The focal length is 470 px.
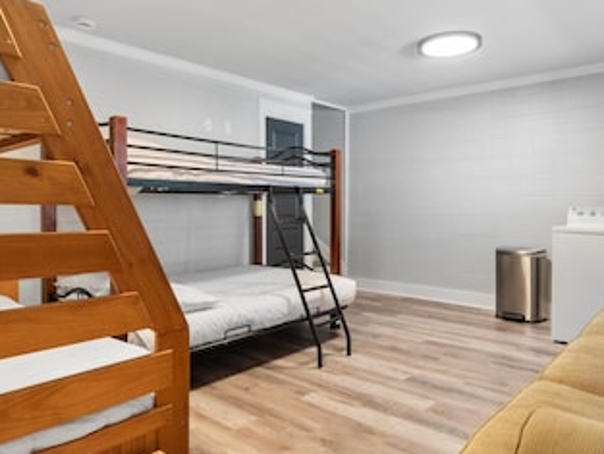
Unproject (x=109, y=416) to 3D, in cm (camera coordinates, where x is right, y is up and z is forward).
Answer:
(-44, -43, 113)

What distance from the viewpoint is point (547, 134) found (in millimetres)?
4168

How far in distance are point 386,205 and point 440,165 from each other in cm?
80

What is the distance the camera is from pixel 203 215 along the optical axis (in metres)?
4.41

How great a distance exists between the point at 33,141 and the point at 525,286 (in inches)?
156

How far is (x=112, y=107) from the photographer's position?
364 centimetres

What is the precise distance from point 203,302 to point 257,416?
0.80 meters

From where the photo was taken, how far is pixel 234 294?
3.37 m

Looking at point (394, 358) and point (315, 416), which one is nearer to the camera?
point (315, 416)

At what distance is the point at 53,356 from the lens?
54.7 inches

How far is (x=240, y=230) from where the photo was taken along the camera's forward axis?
15.7 feet

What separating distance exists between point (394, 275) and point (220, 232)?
2.05 m

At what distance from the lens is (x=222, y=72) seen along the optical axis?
428 cm

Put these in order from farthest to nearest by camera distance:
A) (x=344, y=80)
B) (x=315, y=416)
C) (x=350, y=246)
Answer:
(x=350, y=246)
(x=344, y=80)
(x=315, y=416)

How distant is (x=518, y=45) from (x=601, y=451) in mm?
3332

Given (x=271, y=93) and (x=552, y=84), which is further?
(x=271, y=93)

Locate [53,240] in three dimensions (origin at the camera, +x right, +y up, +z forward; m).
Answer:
(-0.54, -0.02, 1.05)

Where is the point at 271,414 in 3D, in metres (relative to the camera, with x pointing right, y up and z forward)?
(-0.15, -0.95, 2.47)

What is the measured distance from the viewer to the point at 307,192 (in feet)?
13.3

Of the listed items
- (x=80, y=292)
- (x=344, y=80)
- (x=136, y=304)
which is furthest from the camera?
(x=344, y=80)

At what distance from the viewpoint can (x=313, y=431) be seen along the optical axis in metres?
2.28

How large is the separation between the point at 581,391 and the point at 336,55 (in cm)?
298

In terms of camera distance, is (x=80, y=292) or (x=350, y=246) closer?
(x=80, y=292)
